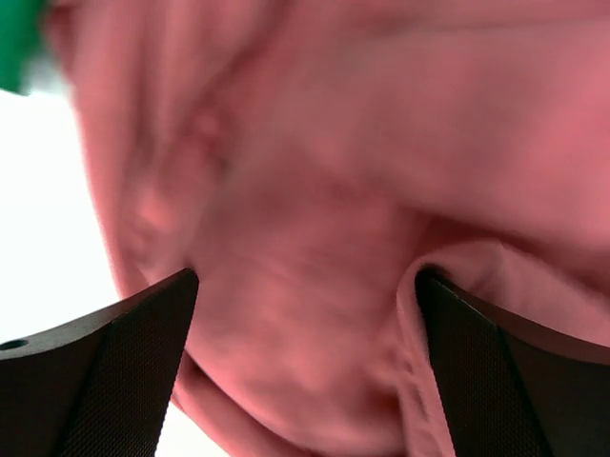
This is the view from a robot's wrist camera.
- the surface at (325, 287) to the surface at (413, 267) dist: 3.5 centimeters
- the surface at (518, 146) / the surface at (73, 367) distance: 13.6 centimeters
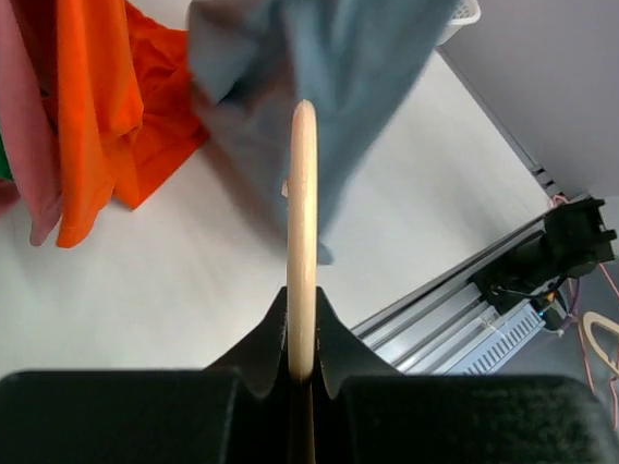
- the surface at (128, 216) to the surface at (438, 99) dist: 59.3 centimeters
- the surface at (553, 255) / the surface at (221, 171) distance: 45.0 centimeters
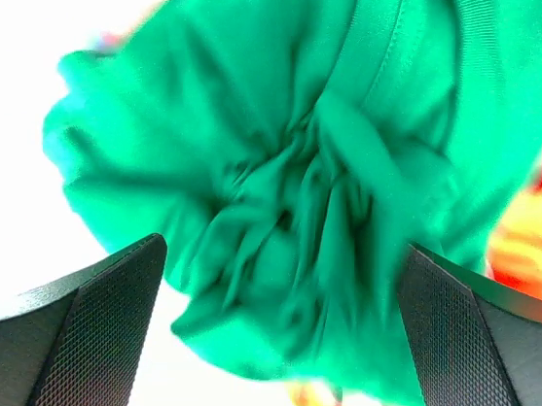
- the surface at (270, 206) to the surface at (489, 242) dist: 9.9 centimeters
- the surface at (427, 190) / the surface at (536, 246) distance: 7.3 centimeters
